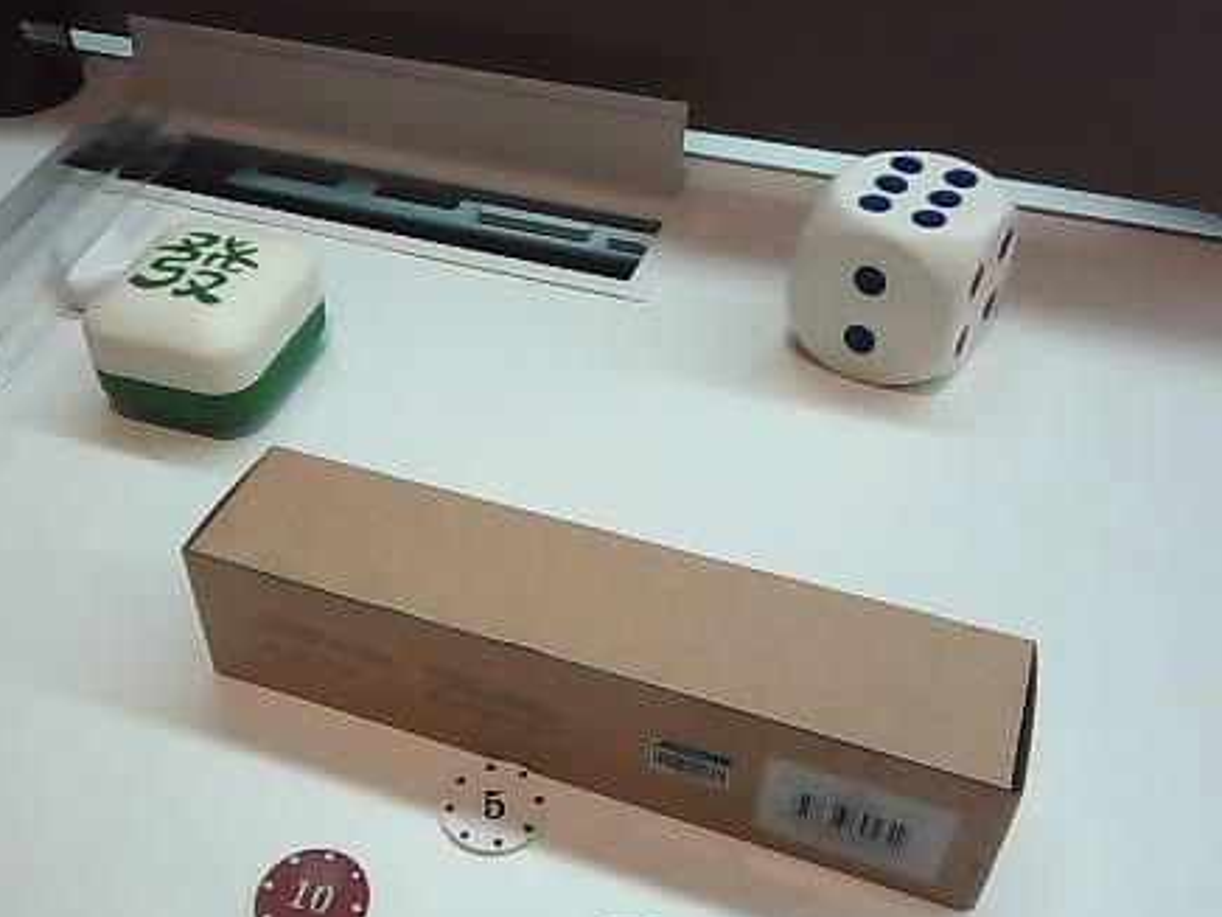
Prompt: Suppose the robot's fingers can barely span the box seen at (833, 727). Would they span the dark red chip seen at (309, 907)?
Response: Yes

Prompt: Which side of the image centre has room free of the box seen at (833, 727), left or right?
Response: Left

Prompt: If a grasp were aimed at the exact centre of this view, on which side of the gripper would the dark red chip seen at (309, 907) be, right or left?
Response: Left

